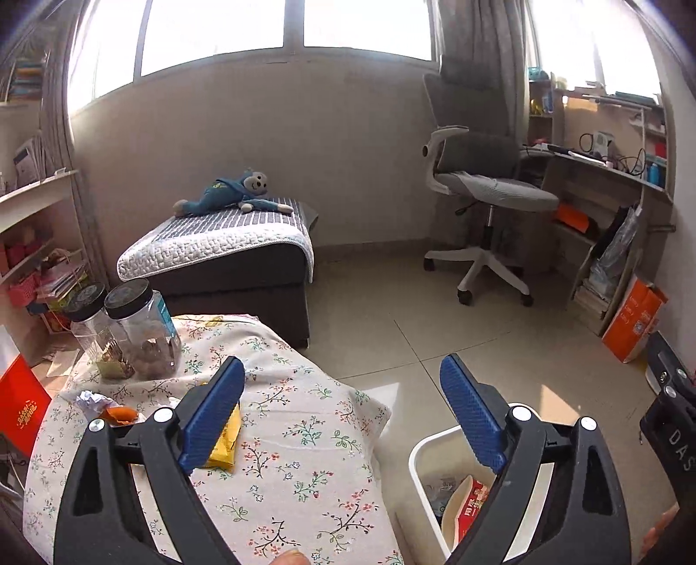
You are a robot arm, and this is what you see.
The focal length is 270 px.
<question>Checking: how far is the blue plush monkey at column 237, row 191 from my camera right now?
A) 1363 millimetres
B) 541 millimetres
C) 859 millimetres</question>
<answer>C)</answer>
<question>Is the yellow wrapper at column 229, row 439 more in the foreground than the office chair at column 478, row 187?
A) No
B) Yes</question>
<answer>B)</answer>
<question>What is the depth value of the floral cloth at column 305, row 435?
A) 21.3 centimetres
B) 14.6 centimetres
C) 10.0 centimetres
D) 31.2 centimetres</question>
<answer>D)</answer>
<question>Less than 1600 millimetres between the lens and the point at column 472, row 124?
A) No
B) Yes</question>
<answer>B)</answer>
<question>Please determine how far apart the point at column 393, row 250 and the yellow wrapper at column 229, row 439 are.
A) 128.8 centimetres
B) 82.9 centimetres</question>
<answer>A)</answer>
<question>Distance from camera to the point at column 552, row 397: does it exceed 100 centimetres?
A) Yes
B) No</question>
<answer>B)</answer>
